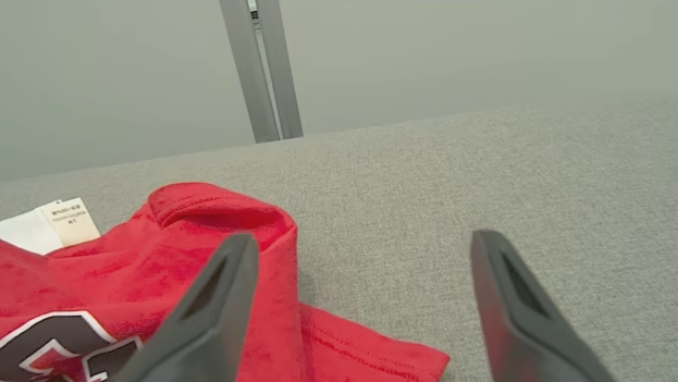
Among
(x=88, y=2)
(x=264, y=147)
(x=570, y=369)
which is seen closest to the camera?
(x=570, y=369)

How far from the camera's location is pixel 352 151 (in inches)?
18.08

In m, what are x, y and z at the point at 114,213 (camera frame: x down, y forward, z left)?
(0.017, 0.409, 0.169)

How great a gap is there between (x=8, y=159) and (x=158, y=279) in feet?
2.228

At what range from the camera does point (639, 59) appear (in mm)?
789

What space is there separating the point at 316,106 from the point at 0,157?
1.599 ft

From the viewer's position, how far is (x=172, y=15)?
2.406 feet

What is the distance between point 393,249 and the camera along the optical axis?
1.052 feet

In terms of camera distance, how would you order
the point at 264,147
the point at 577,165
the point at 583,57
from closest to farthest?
the point at 577,165 < the point at 264,147 < the point at 583,57

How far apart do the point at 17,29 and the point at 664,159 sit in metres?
0.782

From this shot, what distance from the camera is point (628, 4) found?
751 mm

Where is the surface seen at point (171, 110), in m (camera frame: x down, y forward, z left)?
(-0.118, 0.795, 0.245)

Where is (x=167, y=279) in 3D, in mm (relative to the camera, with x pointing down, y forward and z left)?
(47, 285, 91)

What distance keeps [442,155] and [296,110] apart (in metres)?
0.417

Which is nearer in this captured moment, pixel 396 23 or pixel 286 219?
pixel 286 219

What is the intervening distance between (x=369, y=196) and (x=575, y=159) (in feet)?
0.510

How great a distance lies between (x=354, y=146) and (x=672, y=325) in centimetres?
28.3

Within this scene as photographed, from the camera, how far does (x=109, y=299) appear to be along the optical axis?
0.286 m

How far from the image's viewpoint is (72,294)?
0.288 m

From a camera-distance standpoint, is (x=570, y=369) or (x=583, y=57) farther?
(x=583, y=57)

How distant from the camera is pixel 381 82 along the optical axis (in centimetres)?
79.3

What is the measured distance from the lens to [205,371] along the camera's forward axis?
0.079 m

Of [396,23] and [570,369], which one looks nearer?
[570,369]
